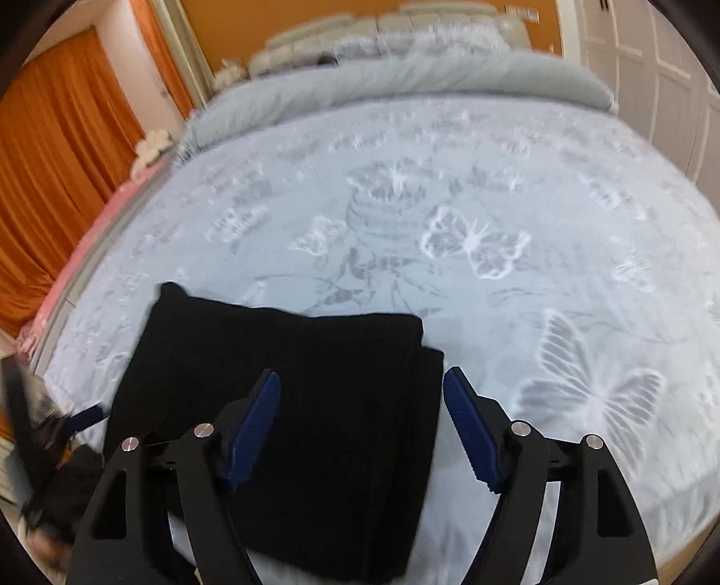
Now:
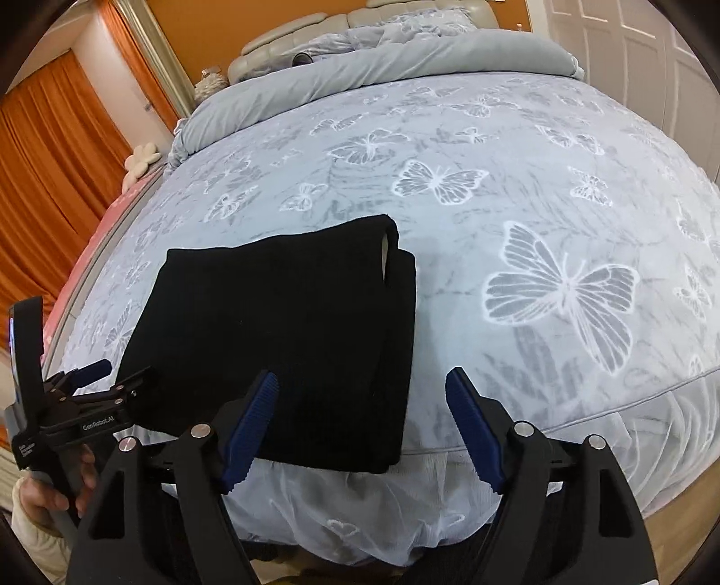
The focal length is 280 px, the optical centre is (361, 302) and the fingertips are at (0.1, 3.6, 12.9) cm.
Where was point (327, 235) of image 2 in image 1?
[343, 322]
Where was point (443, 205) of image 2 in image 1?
[478, 279]
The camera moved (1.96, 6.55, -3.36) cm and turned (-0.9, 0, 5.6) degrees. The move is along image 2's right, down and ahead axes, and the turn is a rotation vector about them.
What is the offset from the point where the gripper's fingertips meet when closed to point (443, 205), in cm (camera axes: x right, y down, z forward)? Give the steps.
In image 1: (478, 279)
Lens distortion: too large to triangulate
Depth by eye ≈ 27.3 cm
Right of the camera ≈ 8.5 cm
Down from the camera ≈ -10.2 cm
From the fingertips = (right, down, depth) - fingertips = (8.5, -10.2, 27.3) - (0.1, 3.6, 12.9) = (8.4, -13.8, 14.4) cm
If I closed now, would that point be between the fingertips? no
